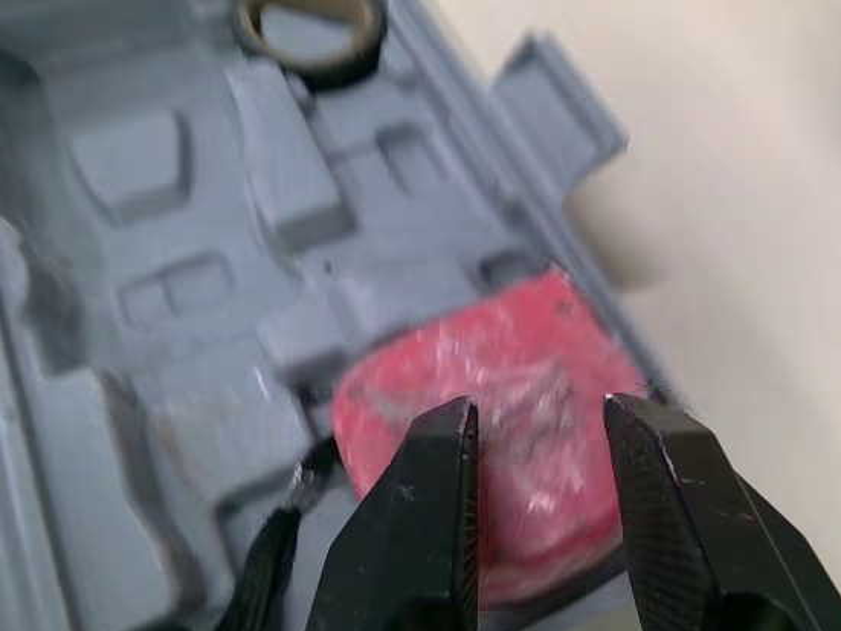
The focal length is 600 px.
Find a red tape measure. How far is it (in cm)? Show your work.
Pixel: (505, 405)
Endpoints: (433, 322), (578, 574)
Apparent size = √((578 − 433)² + (574 − 322)²) = 291 px
Real size ≈ 5.6 cm
Depth = focal length × real size / apparent size = 600 × 5.6 / 291 = 11.5 cm
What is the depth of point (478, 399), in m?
0.111
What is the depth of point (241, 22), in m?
0.170
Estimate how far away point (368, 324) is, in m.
0.130
